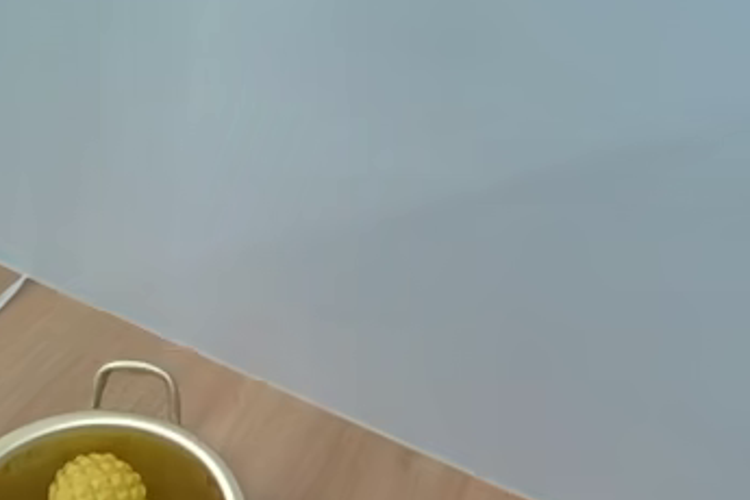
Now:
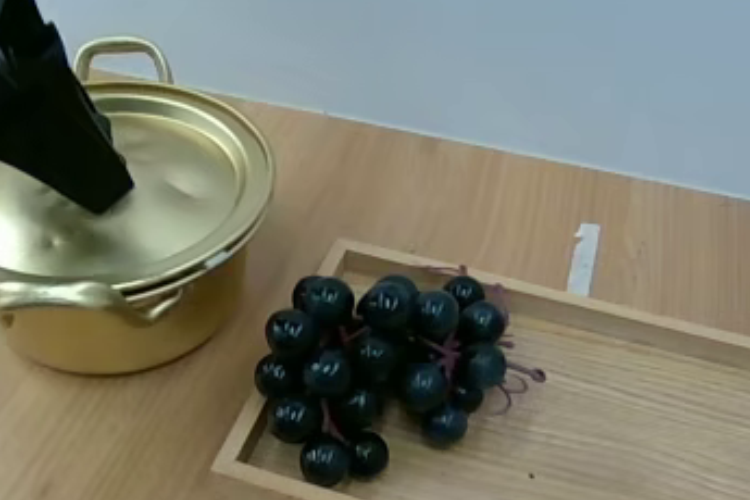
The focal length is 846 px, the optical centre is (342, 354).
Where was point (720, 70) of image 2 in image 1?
[671, 469]
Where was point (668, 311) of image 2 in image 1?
out of view
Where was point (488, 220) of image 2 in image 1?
out of view
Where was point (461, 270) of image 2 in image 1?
out of view
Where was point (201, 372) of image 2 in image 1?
out of view
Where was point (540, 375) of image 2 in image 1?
out of view
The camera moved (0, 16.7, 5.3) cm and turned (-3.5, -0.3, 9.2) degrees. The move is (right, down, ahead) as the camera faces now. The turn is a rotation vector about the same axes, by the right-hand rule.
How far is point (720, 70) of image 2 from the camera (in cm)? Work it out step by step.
Match in image 1: (671, 469)
Lens distortion: small
Corrected for the turn = (671, 469) rotated by (3.5, 0.3, -9.2) degrees = (685, 363)
Parallax in y = 363 - 70 = 293 px
Pixels from centre = 363 - 354 = 9 px
Depth = (focal length * move down - pixels from centre * move ahead) / parallax = (846 * 16.7 - 9 * 5.3) / 293 = (14128.2 - 47.7) / 293 = 14080.5 / 293 = 48.1 cm
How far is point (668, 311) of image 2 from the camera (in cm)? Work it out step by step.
Match in image 1: out of view, so can't triangulate
Depth by eye: about 45.4 cm
